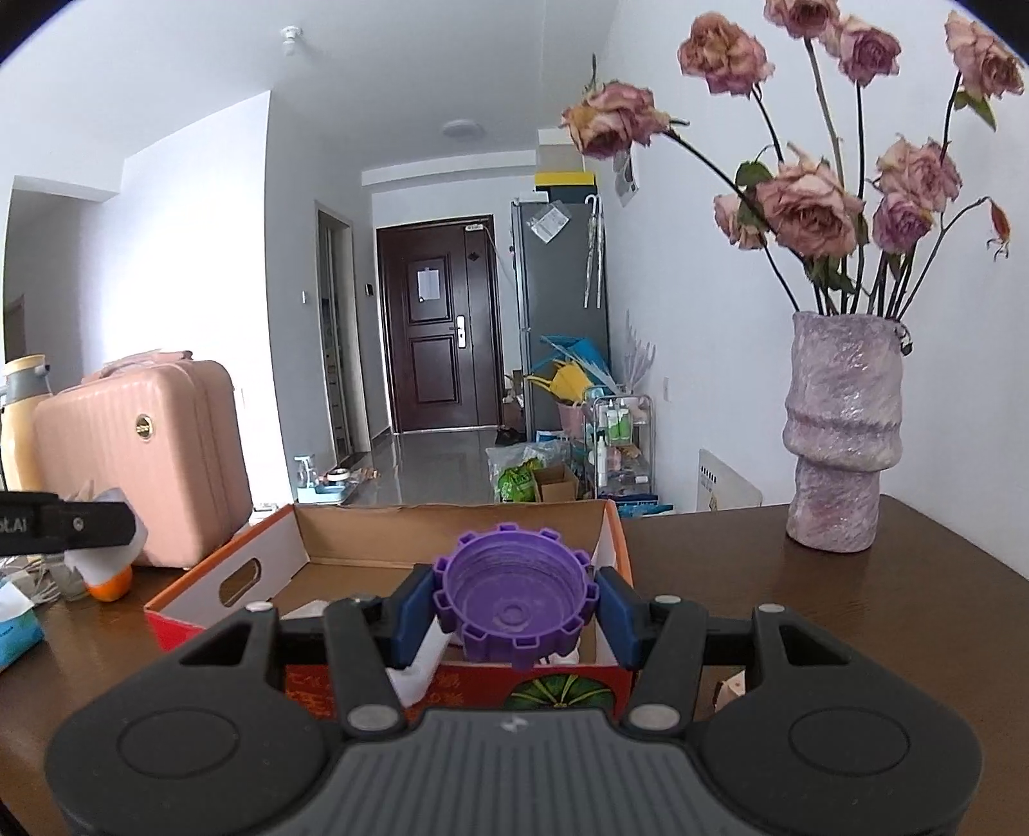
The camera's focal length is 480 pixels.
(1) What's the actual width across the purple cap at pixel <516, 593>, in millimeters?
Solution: 45 mm
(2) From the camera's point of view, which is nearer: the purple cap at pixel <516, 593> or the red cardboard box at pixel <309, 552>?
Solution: the purple cap
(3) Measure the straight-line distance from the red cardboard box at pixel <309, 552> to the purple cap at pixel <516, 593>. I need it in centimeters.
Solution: 40.3 cm
